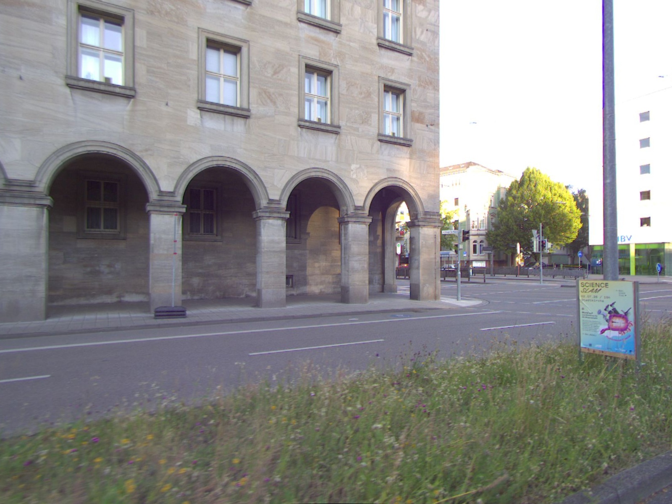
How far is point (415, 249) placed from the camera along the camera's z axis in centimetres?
1830

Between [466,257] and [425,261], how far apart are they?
50818mm

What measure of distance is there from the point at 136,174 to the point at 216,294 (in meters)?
5.88

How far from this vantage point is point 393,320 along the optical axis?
38.6 feet

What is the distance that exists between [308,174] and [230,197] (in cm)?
396

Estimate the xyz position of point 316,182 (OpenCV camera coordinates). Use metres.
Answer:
(-0.94, -3.15, 19.68)

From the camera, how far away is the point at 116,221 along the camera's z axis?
15699mm

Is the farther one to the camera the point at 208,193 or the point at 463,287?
the point at 463,287

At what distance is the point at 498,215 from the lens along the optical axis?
199 ft

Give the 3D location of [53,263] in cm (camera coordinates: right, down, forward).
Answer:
(-989, 40, 1461)

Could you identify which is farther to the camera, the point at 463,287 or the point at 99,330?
the point at 463,287

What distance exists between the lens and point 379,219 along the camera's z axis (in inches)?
842

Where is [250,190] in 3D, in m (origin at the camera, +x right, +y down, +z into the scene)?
(-3.12, -2.14, 15.11)

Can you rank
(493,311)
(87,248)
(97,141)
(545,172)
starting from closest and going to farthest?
(97,141) → (493,311) → (87,248) → (545,172)

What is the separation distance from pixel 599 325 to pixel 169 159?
1234 cm

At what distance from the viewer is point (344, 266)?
655 inches

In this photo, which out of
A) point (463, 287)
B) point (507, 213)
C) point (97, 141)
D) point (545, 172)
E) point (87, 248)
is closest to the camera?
point (97, 141)

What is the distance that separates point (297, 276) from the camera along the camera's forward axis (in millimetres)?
19106

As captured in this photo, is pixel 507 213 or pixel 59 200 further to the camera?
pixel 507 213

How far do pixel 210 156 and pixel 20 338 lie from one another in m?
7.23

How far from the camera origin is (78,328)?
34.3ft

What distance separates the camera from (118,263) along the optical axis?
1559cm

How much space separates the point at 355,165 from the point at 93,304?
10731mm
